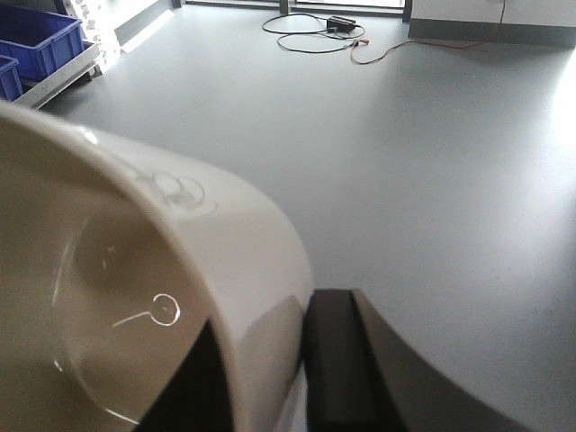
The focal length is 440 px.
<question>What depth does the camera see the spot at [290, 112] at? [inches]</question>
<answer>approx. 81.9in</answer>
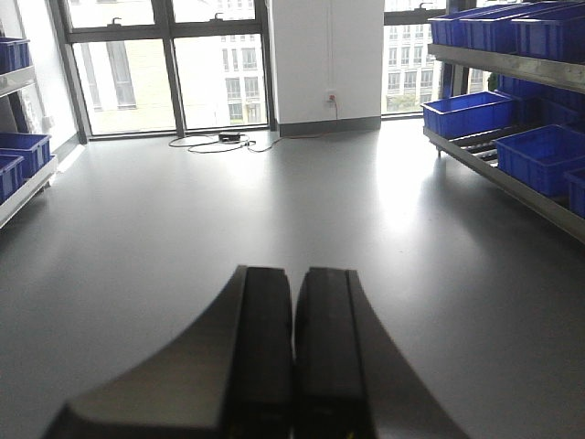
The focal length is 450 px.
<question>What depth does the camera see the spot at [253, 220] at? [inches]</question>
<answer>approx. 90.7in</answer>
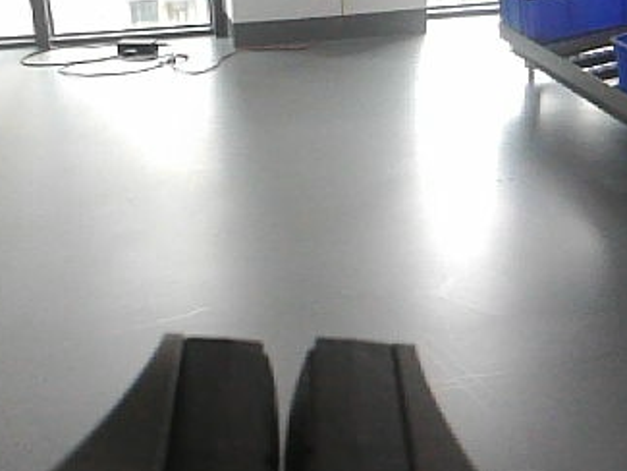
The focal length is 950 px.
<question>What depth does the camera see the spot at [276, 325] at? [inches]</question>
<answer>approx. 76.9in</answer>
